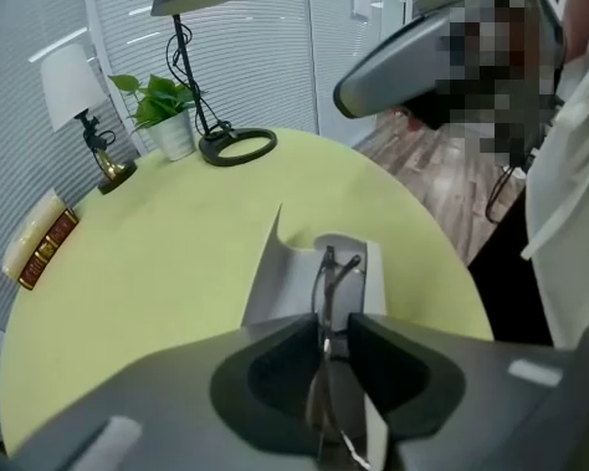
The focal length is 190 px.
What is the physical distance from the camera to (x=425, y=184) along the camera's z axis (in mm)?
1270

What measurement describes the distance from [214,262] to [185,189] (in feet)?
0.60

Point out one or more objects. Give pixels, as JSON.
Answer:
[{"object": "small white lamp", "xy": [77, 88]}, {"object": "case", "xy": [286, 276]}, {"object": "thin dark-framed glasses", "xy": [332, 271]}]

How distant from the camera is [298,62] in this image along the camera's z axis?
879mm

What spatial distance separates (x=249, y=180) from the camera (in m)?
0.28

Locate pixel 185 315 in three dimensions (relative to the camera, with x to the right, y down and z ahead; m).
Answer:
(-0.102, 0.074, 0.162)

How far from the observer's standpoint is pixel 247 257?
19.1 cm

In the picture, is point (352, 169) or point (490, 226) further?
point (490, 226)

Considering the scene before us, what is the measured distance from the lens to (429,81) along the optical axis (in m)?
0.06

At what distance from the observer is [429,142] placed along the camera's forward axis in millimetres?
1705

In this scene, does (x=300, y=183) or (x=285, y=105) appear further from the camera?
(x=285, y=105)

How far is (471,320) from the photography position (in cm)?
10.6

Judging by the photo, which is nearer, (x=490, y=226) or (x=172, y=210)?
(x=172, y=210)

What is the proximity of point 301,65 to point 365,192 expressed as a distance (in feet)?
3.95

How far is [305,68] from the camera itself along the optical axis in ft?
3.06

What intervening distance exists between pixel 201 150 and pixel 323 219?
315 millimetres

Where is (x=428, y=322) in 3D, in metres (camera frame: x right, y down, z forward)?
(0.101, 0.071, 0.117)

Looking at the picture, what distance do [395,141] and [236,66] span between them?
72.84 inches
